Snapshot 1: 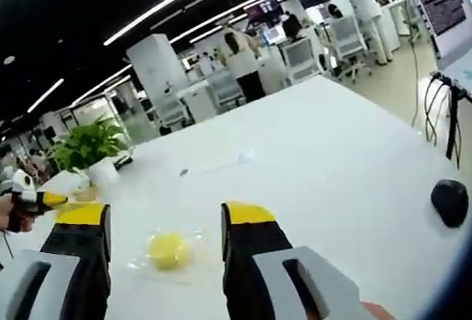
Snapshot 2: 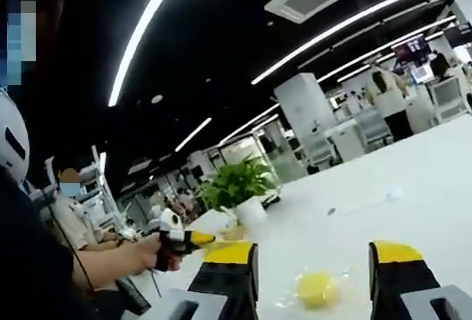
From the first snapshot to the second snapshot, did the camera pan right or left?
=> Left
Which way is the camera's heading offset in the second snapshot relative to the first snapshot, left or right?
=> Left
